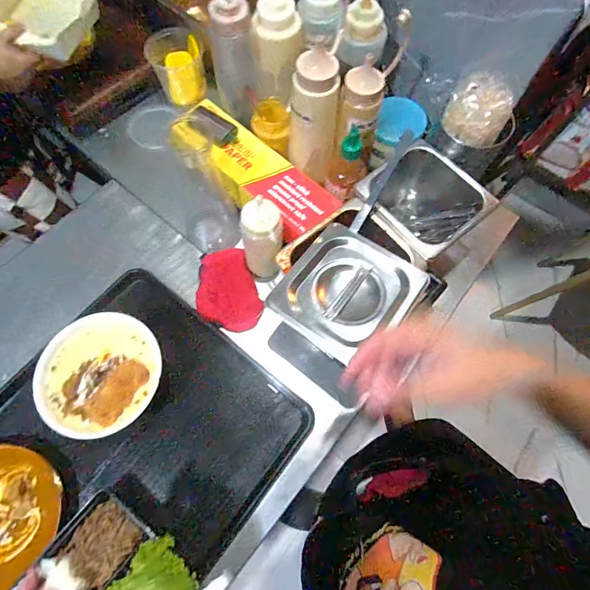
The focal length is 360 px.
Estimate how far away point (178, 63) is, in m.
0.747
